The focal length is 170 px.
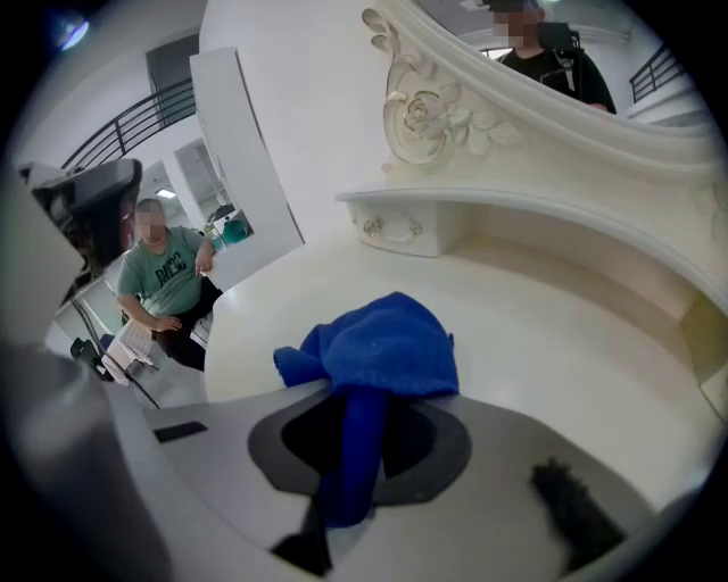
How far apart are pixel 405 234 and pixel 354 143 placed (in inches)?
12.95

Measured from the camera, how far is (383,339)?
0.324ft

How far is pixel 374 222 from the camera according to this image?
0.236m

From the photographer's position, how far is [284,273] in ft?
0.971

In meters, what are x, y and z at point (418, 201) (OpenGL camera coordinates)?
(0.059, 0.104, -0.176)

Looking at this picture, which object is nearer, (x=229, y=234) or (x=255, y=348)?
(x=255, y=348)

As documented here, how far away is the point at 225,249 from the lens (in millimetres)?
799

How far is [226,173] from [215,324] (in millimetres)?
904

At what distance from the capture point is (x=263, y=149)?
68.1cm

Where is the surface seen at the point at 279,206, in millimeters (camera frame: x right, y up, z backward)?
(-508, 512, -879)

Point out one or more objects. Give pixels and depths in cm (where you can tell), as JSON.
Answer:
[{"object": "cloth", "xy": [380, 347], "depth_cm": 9.5}, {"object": "cream tabletop", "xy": [559, 341]}]

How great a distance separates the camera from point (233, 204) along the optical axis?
1201mm

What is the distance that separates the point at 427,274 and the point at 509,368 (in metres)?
0.130

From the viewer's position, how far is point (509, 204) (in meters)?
0.103

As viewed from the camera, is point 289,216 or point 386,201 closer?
point 386,201

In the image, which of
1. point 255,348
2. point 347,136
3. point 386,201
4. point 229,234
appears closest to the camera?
point 255,348

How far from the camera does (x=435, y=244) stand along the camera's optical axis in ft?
0.659

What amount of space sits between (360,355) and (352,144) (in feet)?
1.587
